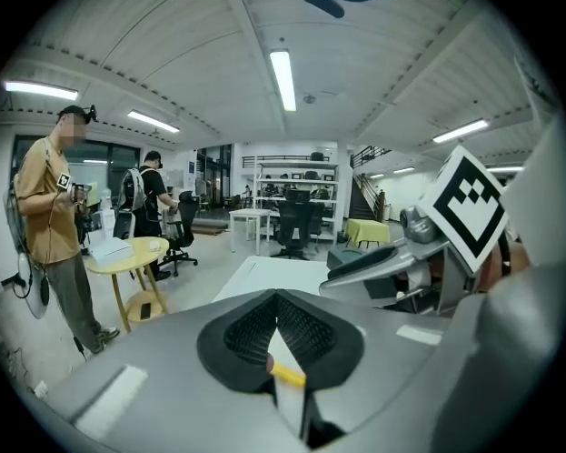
Pixel (275,253) appears at a camera distance of 2.6 m.
Pixel (220,129) appears at a camera distance of 3.1 m.
Pixel (295,177) sits 3.1 m from the camera.
The range from the camera to pixel (277,128) is 3.2 m.
Relative to the camera, pixel (265,231) sits at a depth of 3.5 m.
distance from pixel (265,231) to pixel (326,132) is roughly 3.1 m
The range from the camera to pixel (326,132) is 3.1 m.
